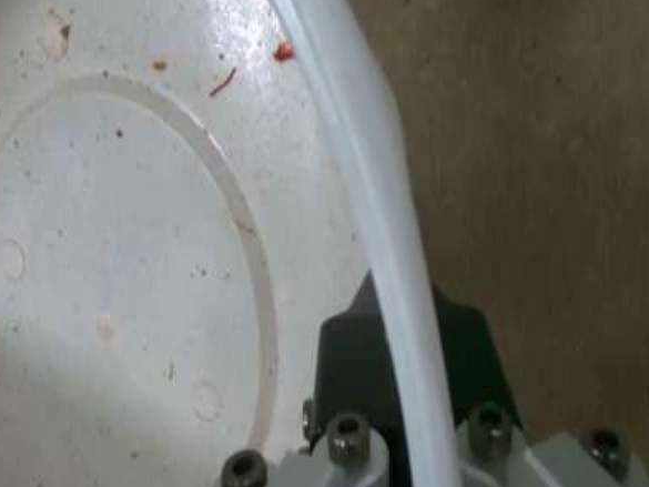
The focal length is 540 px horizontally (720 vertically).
Query: Quick one: how much further out is the spot at (x=523, y=320) than the spot at (x=604, y=137)? Tell me briefly.
Result: 3.9 inches.
Query: At what distance from the camera does the spot at (x=617, y=308) appear? Tell me briefly.
Result: The spot at (x=617, y=308) sits about 27.6 inches away.
Query: Compute the depth of the spot at (x=480, y=182) in camera coordinates. Tell me briefly.
Result: The spot at (x=480, y=182) sits about 29.4 inches away.
Query: Check whether the distance from the camera to the spot at (x=449, y=242) exceeds 10 inches. Answer yes or no.
Result: Yes
Query: What's the distance to the spot at (x=474, y=159) from the camera position? Tell me briefly.
Result: It's about 29.3 inches away.
Query: What distance is the spot at (x=536, y=377) from the camera at? Tell me briefly.
Result: That's 30.3 inches.
Query: Estimate the real-world distance between the spot at (x=523, y=320) and the spot at (x=617, y=308). Tell me briefly.
Result: Approximately 4.9 inches.
